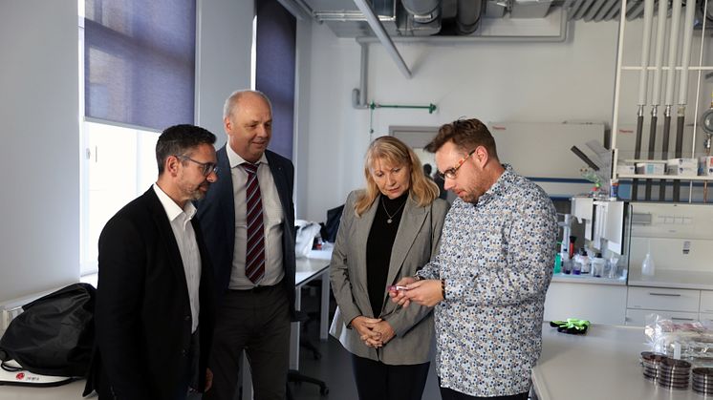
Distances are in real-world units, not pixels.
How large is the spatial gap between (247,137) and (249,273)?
54 centimetres

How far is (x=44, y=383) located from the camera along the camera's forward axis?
190 cm

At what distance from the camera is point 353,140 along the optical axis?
23.2 feet

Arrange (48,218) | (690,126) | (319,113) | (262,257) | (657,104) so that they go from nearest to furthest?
(262,257)
(48,218)
(657,104)
(690,126)
(319,113)

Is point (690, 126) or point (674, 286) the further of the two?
point (690, 126)

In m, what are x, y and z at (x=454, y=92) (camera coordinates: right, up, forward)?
(1.16, 1.28, 6.80)

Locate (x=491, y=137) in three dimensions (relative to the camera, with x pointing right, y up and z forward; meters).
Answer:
(0.42, 0.19, 1.79)

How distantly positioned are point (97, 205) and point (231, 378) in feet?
7.00

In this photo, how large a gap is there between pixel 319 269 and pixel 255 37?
2.39 meters

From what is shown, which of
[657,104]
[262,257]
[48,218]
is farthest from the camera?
[657,104]

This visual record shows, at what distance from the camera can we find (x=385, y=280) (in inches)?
88.3

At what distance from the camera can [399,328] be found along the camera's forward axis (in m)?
2.15

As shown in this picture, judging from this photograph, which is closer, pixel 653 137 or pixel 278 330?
pixel 278 330

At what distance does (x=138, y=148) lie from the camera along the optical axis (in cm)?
421

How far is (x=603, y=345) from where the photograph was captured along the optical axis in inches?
88.4

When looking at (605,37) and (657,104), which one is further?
(605,37)

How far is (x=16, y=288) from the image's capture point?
2.62m

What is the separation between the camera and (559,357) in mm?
2068

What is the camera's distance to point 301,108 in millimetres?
6832

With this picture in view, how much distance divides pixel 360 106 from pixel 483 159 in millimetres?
5289

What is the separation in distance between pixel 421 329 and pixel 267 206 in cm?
80

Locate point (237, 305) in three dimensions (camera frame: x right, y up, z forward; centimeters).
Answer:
(-47, -42, 226)

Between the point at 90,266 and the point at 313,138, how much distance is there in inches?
154
